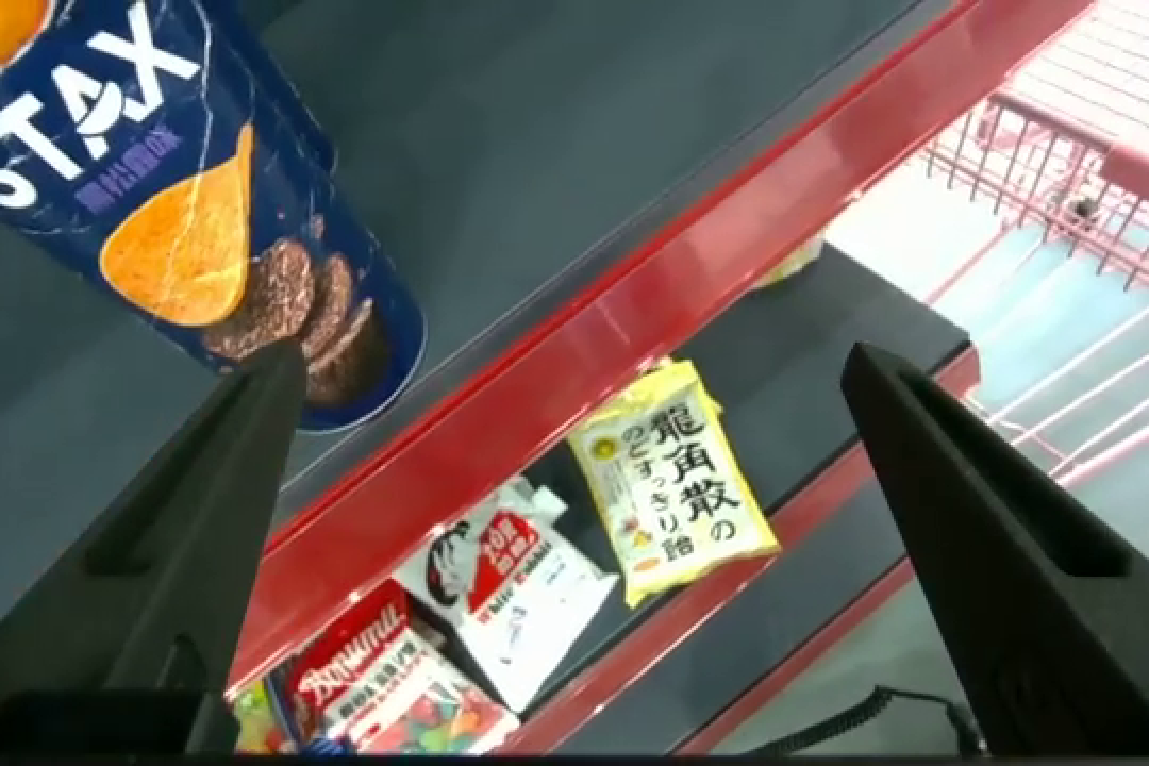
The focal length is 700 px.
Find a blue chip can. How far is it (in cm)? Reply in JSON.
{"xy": [167, 192], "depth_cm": 15.2}
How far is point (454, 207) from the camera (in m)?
0.27
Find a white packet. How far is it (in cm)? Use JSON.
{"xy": [511, 586], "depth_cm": 60.0}
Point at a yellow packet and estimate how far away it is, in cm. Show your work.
Location: (673, 488)
Edges: (596, 506), (732, 452)
Size in the image = √((732 - 596)² + (506 - 452)²) = 146 px
True size ≈ 12.7 cm
Depth = focal length · true size / size in the image = 700 · 12.7 / 146 = 60.9 cm
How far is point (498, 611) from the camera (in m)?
0.60
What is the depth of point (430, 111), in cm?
31.3
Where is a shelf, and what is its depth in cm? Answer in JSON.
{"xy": [550, 147], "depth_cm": 27.2}
